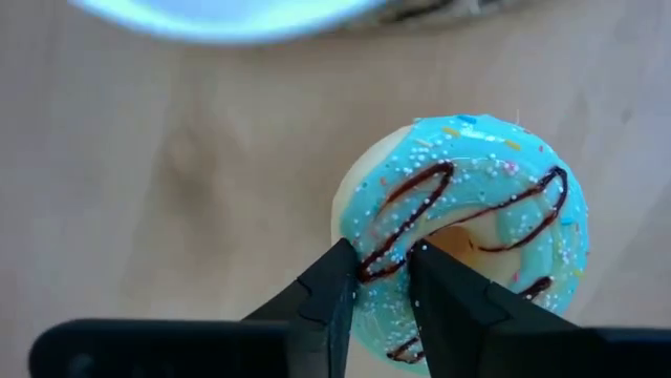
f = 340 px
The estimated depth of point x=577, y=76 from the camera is 121 mm.
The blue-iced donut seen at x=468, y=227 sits 94 mm from the camera.
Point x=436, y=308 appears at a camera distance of 63 mm.
